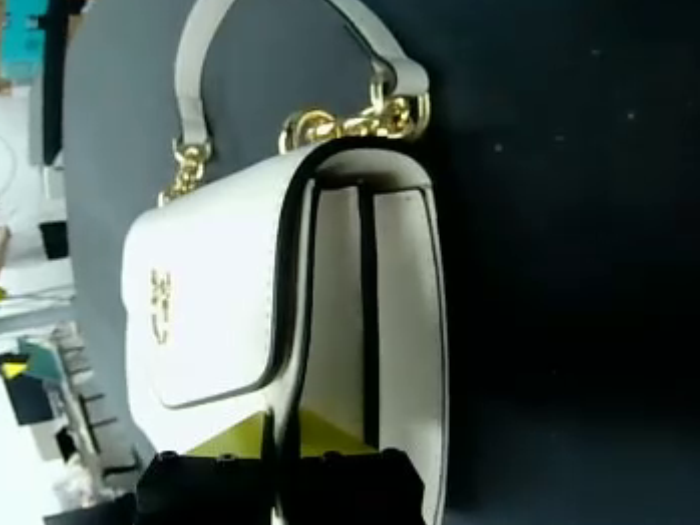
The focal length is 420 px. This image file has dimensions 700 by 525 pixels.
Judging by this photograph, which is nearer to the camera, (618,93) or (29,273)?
(618,93)

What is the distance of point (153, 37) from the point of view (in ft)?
0.946

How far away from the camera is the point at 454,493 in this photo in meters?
0.145

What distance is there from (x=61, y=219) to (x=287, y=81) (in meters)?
3.104

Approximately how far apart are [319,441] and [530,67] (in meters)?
0.112

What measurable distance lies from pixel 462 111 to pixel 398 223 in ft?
0.135

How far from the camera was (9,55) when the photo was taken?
939mm

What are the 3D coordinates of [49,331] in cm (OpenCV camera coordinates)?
(-158.4, 38.9, 183.2)

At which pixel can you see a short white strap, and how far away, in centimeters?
(193, 85), 23.7 centimeters

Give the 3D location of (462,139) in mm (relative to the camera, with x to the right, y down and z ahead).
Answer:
(36, -38, 125)

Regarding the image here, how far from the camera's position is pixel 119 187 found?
15.69 inches

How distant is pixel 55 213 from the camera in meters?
2.480

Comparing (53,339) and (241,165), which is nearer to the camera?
(241,165)

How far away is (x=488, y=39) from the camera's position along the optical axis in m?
0.111

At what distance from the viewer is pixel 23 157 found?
219.5 centimetres

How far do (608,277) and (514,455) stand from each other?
6.7 centimetres

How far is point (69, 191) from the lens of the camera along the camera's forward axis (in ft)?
2.204
